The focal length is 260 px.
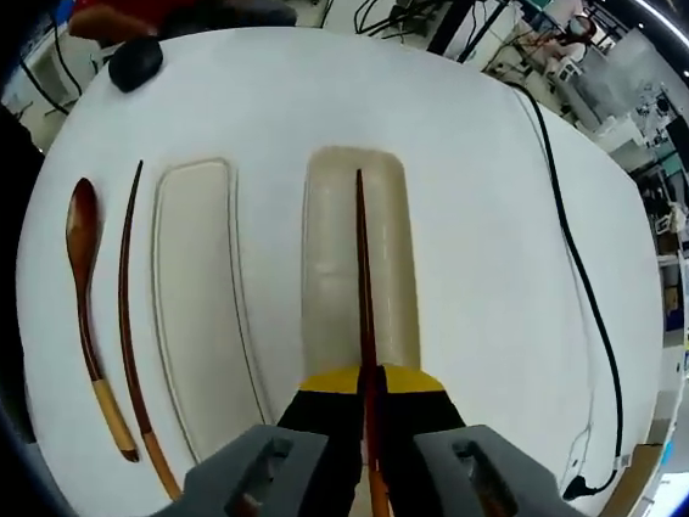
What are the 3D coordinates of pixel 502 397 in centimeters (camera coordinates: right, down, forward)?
(10.5, 9.7, 13.3)

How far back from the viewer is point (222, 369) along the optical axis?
0.368 ft

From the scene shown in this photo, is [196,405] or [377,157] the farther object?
[377,157]

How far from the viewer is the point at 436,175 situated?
16.6 centimetres

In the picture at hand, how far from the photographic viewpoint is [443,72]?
21.0 centimetres

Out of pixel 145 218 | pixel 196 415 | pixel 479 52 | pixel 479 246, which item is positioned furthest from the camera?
pixel 479 52

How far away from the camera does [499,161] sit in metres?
0.187

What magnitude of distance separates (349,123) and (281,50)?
119mm

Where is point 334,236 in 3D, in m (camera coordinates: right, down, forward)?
(-0.006, -0.012, 0.138)

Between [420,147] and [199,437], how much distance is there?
235mm

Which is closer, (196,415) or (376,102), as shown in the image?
(196,415)

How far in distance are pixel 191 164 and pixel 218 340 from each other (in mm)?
107

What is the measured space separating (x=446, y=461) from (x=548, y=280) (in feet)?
0.619

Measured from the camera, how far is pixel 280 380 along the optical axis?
11.7 centimetres

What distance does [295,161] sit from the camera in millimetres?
149

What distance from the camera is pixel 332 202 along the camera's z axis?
0.469 ft

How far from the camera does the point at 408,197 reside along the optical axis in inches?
6.14

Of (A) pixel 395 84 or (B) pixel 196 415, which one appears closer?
(B) pixel 196 415

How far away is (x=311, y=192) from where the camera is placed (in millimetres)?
145

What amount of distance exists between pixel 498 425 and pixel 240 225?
0.691 feet

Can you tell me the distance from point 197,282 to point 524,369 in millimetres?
218

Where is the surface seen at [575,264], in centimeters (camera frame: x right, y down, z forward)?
(22.6, 0.8, 17.9)

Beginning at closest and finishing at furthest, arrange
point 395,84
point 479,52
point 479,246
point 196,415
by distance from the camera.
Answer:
point 196,415, point 479,246, point 395,84, point 479,52
